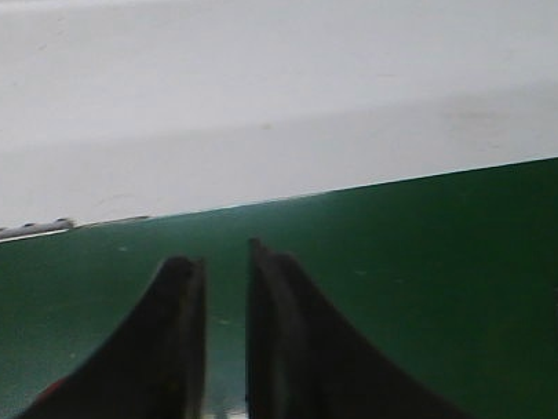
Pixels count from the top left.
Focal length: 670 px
Find the depth of pixel (306,378). Use centimeters. Reply in plain English.
It's 8.0 cm away.
Tell me the distance between the camera and pixel (445,87). Use centimeters. Reply in plain English.
Looks like 41.4 cm.
Is the distance from the camera to pixel (502,123) greater than the distance to pixel (261,306)?
Yep
Which is closer to where the photo was taken from, pixel (87,279) or pixel (272,102)? Reply in plain English.
Pixel (87,279), it seems.
How far would I have to move to get from pixel (502,123) to pixel (261,306) in a straight line (centimeters)? Reply in plain English.
33.4 cm or so.
Is pixel (554,87) in excess of 30 cm from the lens?
Yep
If you stretched a string from pixel (554,87) straight to pixel (445,87), how long would it be (centimeters)? Reply in plain English.
Just about 6.6 cm.
